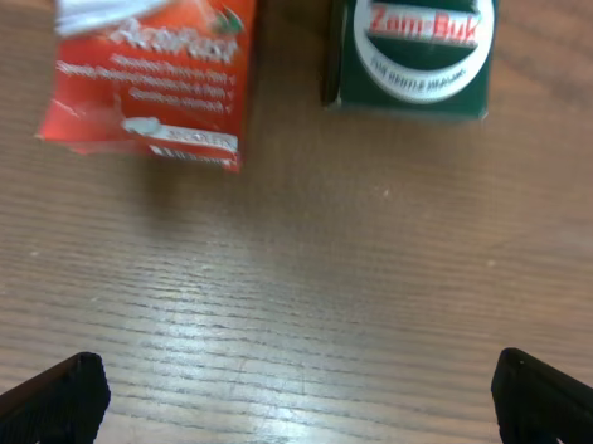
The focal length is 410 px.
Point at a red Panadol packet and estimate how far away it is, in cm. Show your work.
Location: (151, 71)
Opposite edges: (57, 64), (246, 85)
Size in pixels = √((246 − 57)² + (85 − 64)²) = 190 px
True size ≈ 6.2 cm
Distance = focal length × true size ÷ size in pixels = 410 × 6.2 ÷ 190 = 13.4 cm
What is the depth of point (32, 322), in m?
0.180
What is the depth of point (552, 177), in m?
0.199
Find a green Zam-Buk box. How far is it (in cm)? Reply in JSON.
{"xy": [411, 44], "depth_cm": 15.6}
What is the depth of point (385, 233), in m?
0.193
